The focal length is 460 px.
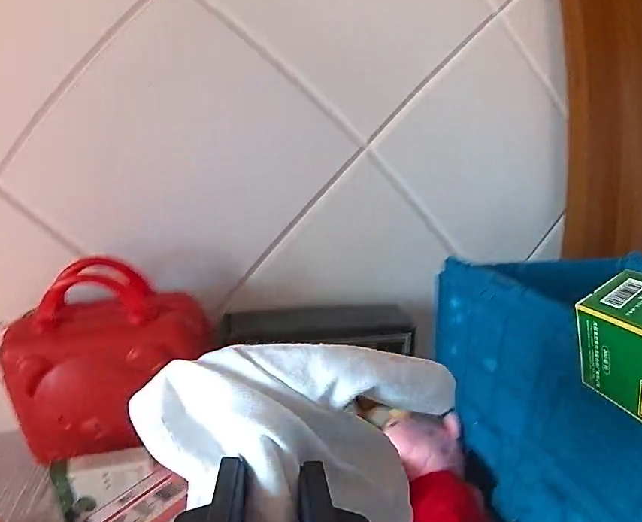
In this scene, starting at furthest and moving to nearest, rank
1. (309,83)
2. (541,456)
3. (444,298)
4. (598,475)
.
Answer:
(309,83) → (444,298) → (541,456) → (598,475)

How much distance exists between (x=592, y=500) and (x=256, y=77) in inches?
26.65

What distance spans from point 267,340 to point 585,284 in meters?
0.482

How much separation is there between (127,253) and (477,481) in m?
0.576

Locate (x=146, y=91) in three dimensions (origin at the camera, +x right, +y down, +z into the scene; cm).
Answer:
(-24.5, -26.2, 62.1)

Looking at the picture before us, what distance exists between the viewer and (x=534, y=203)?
884 millimetres

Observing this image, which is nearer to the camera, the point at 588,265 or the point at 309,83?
the point at 588,265

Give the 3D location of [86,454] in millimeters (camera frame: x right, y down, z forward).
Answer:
(-306, 245, 509)

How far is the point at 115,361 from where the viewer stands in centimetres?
50.5

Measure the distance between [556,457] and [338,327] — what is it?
0.368 m

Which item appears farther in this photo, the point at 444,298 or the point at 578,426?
the point at 444,298

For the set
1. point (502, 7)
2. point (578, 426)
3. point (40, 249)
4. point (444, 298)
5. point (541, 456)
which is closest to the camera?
point (578, 426)

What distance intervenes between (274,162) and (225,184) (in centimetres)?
8.2

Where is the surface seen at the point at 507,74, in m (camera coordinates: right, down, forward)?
(0.368, -0.377, 0.806)

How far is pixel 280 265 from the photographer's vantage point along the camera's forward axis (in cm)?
74.3

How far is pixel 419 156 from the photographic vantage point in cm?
78.2

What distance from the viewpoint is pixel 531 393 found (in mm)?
379

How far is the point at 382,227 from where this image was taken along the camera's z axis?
2.584 feet

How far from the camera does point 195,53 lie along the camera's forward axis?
630 mm

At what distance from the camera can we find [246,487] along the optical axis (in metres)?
0.098

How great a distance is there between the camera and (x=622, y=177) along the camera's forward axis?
31.63 inches

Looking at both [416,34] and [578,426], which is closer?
[578,426]

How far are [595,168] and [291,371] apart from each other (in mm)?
880
